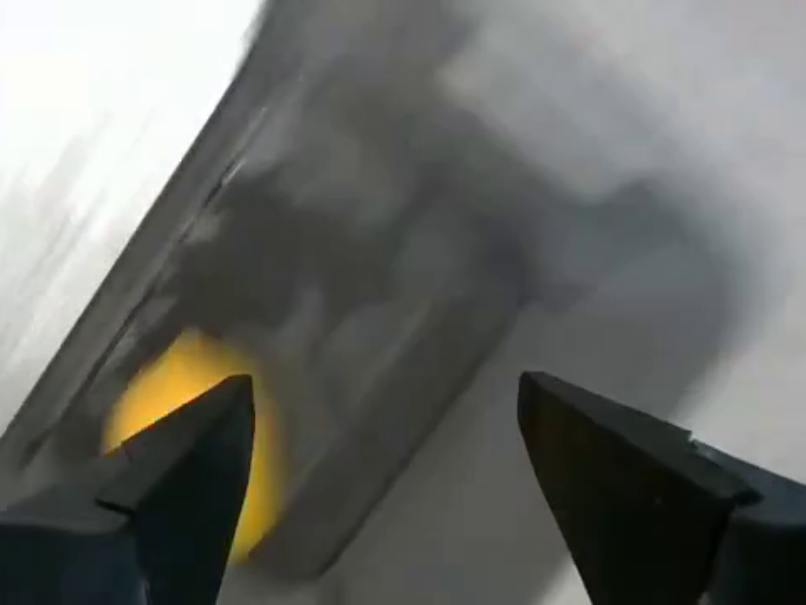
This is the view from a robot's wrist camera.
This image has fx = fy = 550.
Where is the smooth yellow egg-shaped fruit left-right relative to the gripper fingers, and how far? Roughly is fine.

left 2 in

If the gripper moves 1 in in the direction it points, is it still short of the smooth yellow egg-shaped fruit, or not? (Y/N)

Y

